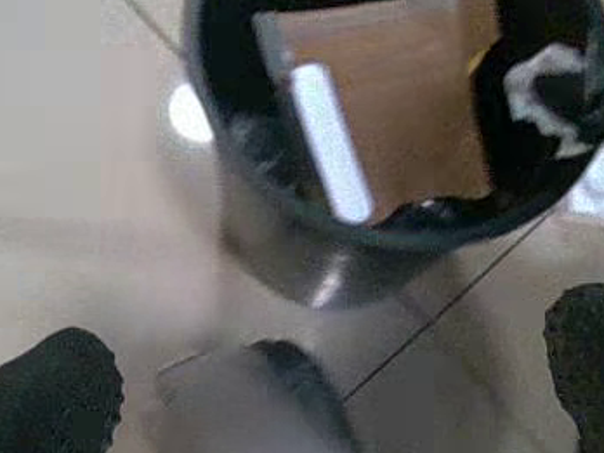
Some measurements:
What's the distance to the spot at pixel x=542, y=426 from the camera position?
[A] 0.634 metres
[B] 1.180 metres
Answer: [A]
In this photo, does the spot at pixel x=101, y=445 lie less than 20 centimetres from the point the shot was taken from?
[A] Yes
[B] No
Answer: [A]
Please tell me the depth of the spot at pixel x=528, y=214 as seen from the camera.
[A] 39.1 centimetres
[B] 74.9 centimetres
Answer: [A]
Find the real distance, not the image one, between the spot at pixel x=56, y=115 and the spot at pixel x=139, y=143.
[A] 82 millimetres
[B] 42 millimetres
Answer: [A]
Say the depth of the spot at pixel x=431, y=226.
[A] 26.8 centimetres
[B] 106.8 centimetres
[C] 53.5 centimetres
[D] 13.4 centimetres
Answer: [C]
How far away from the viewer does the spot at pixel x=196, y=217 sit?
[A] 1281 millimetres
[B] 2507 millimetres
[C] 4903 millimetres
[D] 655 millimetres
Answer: [D]
